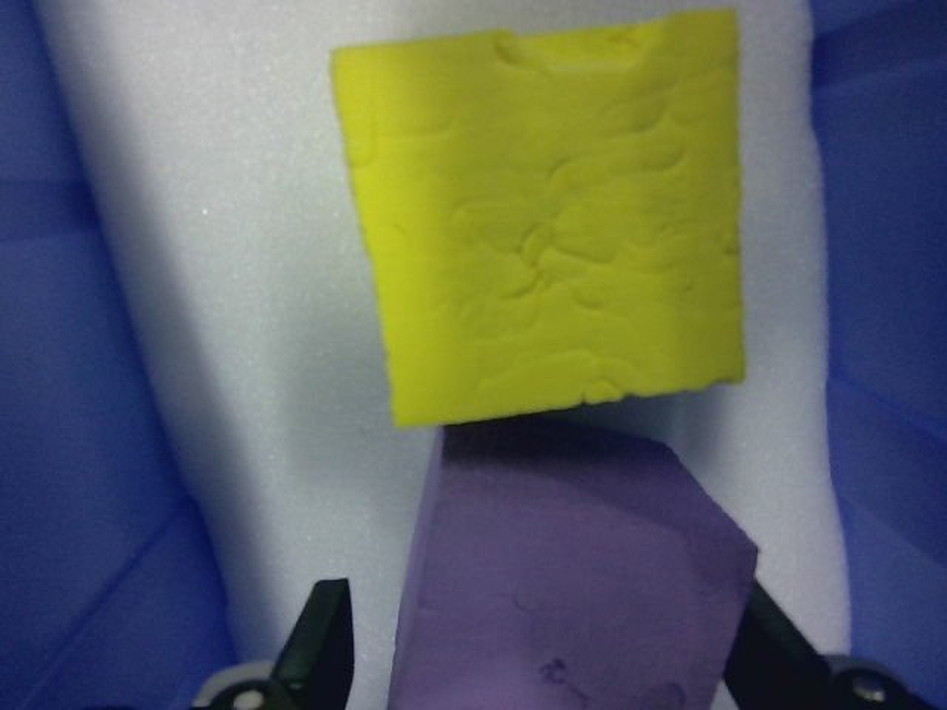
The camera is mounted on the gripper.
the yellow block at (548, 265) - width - 5.9 centimetres
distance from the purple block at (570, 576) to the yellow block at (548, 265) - 5.4 centimetres
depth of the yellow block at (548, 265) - 10.8 centimetres
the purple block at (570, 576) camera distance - 12.0 centimetres
